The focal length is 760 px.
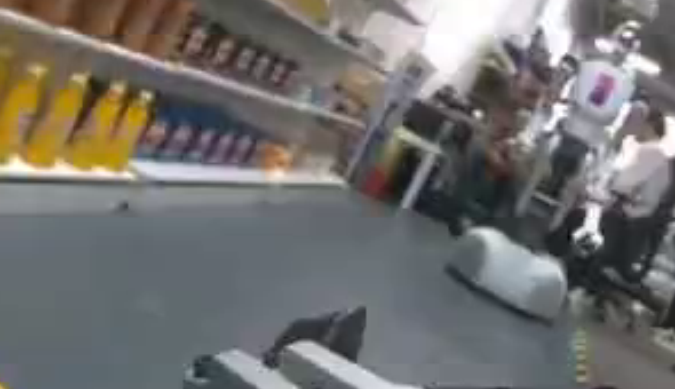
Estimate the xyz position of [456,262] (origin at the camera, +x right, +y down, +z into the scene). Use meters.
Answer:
(0.649, 0.364, 4.086)

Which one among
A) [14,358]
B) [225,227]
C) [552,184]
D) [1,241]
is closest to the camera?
[14,358]

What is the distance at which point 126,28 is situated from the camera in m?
2.092

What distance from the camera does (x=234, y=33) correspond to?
2.835 meters

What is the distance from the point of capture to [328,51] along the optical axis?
379.1cm

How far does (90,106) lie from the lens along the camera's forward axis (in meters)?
2.112

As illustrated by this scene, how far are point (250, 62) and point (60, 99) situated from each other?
1201 millimetres

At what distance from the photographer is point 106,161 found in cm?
226.4

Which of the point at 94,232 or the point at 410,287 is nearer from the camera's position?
the point at 94,232

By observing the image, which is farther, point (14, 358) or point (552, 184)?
point (552, 184)

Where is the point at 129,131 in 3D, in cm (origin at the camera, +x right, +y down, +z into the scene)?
(-56.4, -18.1, 228.8)

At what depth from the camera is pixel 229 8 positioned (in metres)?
2.713

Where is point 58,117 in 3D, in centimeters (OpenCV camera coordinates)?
(-65.3, -19.0, 199.7)

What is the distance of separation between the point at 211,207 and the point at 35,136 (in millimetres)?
1072

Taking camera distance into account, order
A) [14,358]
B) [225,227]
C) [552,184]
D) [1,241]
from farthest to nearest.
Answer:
1. [552,184]
2. [225,227]
3. [1,241]
4. [14,358]

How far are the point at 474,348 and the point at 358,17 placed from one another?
2.079 m

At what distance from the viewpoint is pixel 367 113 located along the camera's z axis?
4763 millimetres

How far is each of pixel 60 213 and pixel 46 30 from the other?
0.560 m

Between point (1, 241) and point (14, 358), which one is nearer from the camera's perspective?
point (14, 358)

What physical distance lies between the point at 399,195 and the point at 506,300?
1.863 m

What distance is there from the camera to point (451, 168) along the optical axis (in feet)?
18.185

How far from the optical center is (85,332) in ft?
4.979

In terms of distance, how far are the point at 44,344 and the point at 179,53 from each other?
1.248m
